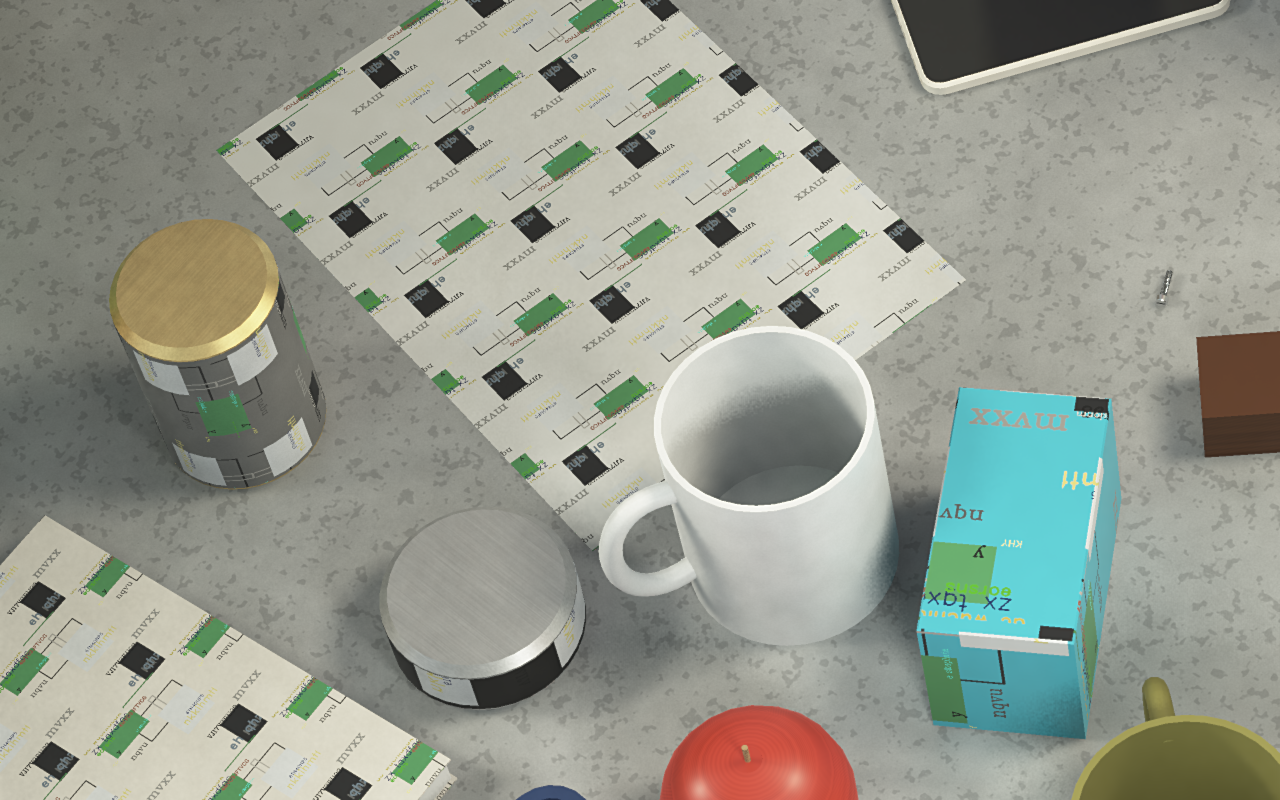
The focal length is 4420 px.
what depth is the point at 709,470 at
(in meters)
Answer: About 1.89m
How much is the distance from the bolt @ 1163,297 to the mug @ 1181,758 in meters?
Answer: About 0.27m
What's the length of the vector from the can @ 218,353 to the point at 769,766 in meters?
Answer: About 0.30m
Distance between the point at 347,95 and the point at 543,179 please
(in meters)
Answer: About 0.11m
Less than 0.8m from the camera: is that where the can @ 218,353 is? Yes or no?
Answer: No
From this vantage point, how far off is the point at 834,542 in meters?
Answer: About 1.82m
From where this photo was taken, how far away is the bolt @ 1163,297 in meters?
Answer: About 1.94m
